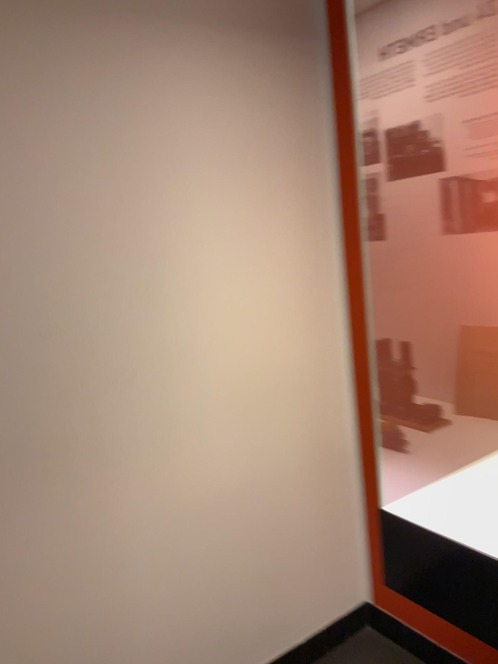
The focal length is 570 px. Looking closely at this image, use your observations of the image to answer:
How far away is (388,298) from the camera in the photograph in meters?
1.71

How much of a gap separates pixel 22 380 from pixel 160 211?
54 cm

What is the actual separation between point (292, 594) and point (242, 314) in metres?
0.93

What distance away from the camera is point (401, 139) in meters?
1.55

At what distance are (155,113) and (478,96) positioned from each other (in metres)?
0.79

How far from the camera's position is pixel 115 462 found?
4.75 ft

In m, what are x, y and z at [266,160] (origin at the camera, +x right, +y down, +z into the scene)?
(0.05, -0.50, 1.65)

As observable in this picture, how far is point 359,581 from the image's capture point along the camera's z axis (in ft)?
6.50

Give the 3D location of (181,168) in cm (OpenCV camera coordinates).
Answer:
(-18, -43, 150)

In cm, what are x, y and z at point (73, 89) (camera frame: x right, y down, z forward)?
(-41, -57, 132)

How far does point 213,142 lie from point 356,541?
54.7 inches

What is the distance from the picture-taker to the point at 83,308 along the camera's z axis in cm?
138

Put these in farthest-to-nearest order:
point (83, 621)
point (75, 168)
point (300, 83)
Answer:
point (300, 83), point (83, 621), point (75, 168)

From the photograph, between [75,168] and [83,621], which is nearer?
[75,168]

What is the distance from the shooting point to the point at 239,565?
1.70 m

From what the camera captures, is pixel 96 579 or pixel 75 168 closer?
pixel 75 168

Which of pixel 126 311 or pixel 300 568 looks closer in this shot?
pixel 126 311

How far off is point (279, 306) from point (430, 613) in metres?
0.93

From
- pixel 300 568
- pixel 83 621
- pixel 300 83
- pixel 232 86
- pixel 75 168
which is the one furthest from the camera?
pixel 300 568

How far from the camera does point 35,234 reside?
51.1 inches

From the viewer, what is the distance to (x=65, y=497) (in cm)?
138

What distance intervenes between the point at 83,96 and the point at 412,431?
1276 millimetres

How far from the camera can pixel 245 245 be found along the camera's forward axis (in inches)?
64.2
